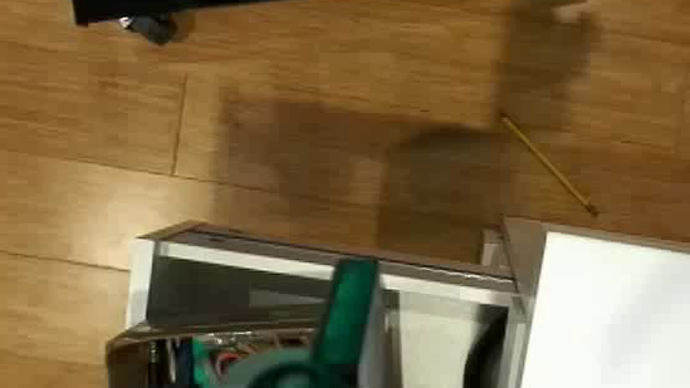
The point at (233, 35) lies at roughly 128 centimetres from the camera.
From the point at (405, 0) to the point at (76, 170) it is 51 centimetres.
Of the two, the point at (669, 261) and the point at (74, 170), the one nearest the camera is the point at (669, 261).
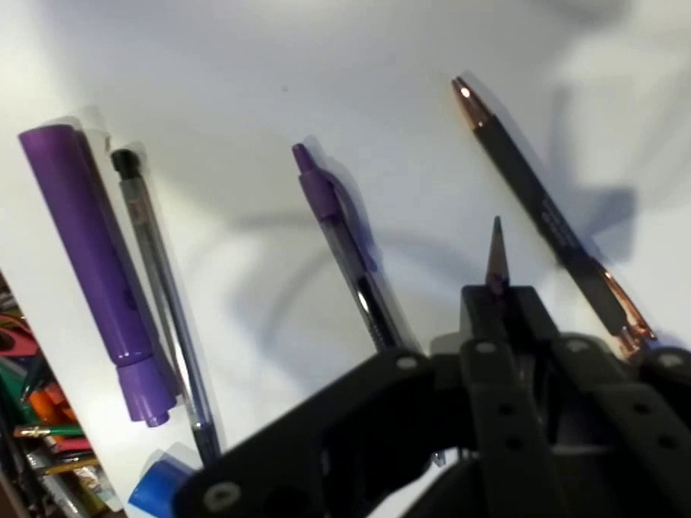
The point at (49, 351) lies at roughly 25 centimetres from the camera.
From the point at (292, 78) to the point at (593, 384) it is 16 centimetres.
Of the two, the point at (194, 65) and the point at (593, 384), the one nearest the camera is the point at (593, 384).
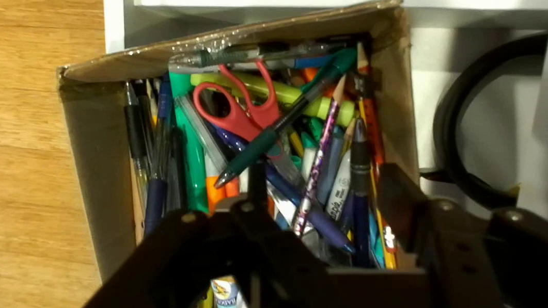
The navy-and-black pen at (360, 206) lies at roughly 24 centimetres from the camera.
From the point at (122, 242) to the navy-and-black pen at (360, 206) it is 16 centimetres.
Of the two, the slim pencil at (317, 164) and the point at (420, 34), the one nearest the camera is the slim pencil at (317, 164).
